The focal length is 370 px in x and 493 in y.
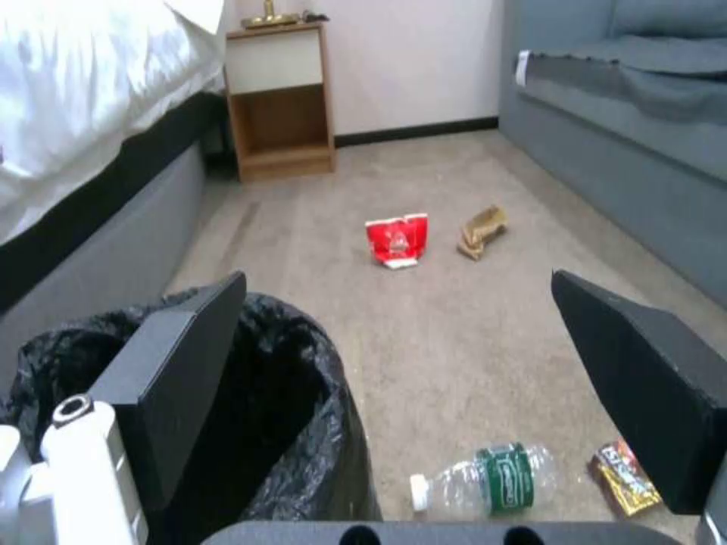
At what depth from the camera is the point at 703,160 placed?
2.324 ft

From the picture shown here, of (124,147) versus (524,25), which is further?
(524,25)

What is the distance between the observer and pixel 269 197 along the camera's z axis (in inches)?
55.52

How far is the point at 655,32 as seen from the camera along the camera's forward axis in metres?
1.29

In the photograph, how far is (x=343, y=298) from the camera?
86.8cm

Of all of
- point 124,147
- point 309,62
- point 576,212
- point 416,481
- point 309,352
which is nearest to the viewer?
point 309,352

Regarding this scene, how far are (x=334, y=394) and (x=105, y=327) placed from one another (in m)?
0.23

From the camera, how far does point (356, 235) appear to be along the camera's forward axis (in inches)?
43.79

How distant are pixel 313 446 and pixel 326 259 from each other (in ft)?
2.65

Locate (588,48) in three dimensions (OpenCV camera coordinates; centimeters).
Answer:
(68.3, -52.3, 113.0)

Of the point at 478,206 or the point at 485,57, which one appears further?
the point at 485,57

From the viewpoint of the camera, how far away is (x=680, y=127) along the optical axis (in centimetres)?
74.9

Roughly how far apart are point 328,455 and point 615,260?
0.92 m

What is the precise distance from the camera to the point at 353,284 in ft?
2.98

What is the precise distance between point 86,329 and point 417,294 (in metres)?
0.65

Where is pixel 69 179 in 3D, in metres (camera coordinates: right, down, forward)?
(-0.507, -0.125, 0.633)

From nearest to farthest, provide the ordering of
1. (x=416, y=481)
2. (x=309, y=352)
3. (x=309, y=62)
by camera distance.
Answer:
1. (x=309, y=352)
2. (x=416, y=481)
3. (x=309, y=62)

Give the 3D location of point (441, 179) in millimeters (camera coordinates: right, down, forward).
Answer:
(284, -271, 1390)

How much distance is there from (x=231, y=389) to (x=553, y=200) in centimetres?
111.6

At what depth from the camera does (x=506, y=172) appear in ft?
4.54

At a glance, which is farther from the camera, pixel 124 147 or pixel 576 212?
pixel 576 212

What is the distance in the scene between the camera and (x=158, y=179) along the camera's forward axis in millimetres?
1015

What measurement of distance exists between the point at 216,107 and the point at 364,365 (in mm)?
1272
